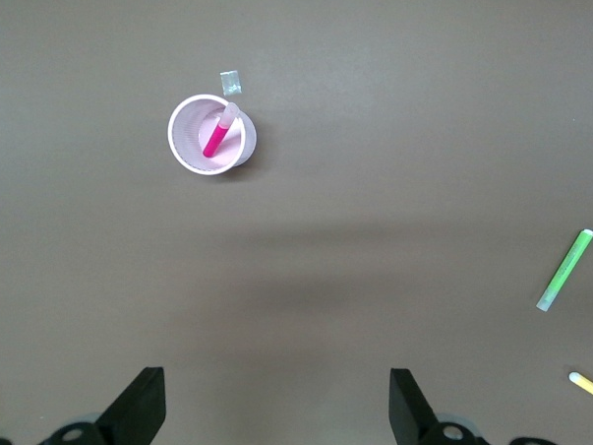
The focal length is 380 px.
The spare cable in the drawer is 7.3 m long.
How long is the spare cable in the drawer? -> The spare cable in the drawer is 7.3 m long.
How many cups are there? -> Just one cup.
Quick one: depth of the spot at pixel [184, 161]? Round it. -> 45 cm.
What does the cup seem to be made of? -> The cup seems to be made of plastic.
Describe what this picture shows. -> A plain grey-brown surface seen from above holds a white cup with a pink marker in it, a green marker and part of a yellow one at the right, and black gripper fingers at the bottom edge.
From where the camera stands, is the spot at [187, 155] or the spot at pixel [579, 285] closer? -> The spot at [187, 155].
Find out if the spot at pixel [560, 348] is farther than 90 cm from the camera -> No.
